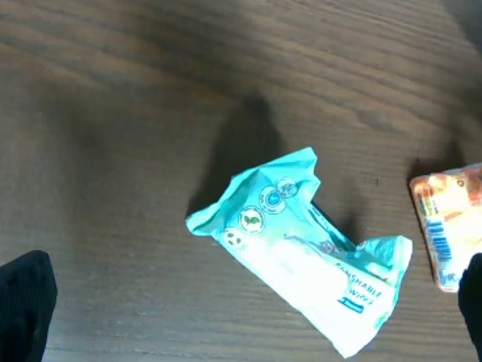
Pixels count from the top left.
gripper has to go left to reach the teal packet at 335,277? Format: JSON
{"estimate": false}

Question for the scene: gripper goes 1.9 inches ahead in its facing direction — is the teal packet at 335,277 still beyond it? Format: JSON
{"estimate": true}

